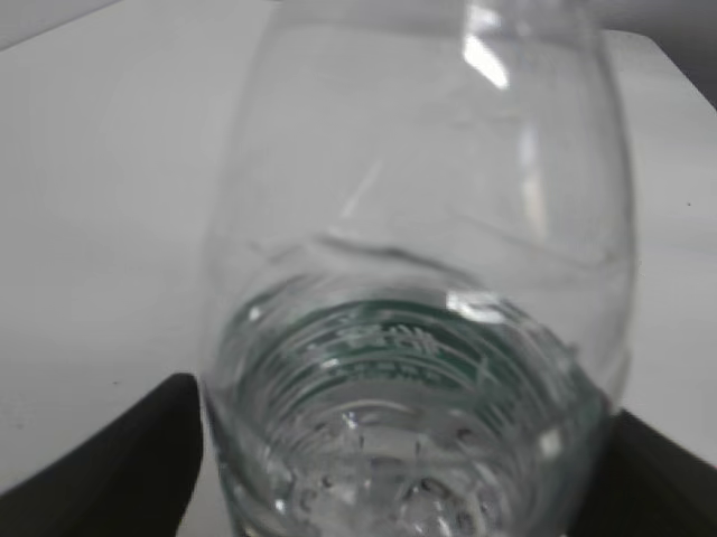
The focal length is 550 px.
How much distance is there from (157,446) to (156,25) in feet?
1.644

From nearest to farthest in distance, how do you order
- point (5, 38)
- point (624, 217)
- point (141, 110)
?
point (624, 217) → point (141, 110) → point (5, 38)

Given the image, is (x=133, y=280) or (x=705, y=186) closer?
(x=133, y=280)

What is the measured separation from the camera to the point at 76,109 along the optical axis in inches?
14.22

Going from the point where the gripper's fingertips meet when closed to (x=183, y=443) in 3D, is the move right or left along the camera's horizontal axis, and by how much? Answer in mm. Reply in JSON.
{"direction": "left", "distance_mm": 37}

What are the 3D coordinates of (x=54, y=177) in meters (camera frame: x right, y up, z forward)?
(-0.161, 0.039, 0.293)

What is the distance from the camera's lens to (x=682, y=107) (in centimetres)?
38.8

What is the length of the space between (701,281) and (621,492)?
0.611 feet

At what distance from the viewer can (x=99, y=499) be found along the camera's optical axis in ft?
0.256

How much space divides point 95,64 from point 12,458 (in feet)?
1.134

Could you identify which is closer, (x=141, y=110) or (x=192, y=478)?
(x=192, y=478)

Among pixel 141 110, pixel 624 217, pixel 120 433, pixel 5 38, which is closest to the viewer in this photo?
pixel 120 433

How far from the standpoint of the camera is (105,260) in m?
0.240

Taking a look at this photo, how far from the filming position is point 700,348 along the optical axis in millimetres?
208

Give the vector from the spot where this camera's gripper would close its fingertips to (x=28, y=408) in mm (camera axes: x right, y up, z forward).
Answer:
(-109, -16, 59)

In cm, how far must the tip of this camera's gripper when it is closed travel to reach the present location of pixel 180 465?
4.0

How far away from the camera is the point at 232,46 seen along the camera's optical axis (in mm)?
469

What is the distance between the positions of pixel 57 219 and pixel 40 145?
8.4 cm

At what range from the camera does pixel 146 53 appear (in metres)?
0.449

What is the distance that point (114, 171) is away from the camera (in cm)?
30.0

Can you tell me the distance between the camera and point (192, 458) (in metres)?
0.114

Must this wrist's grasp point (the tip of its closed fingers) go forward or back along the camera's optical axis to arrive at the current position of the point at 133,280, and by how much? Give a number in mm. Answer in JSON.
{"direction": "forward", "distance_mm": 110}

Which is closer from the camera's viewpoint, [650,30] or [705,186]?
[705,186]

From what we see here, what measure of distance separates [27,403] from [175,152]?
0.568 feet

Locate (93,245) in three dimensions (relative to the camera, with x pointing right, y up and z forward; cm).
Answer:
(-11.8, 0.2, 24.8)

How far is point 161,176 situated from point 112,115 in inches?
3.54

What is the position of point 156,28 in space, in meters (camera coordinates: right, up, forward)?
(-0.182, 0.200, 0.501)
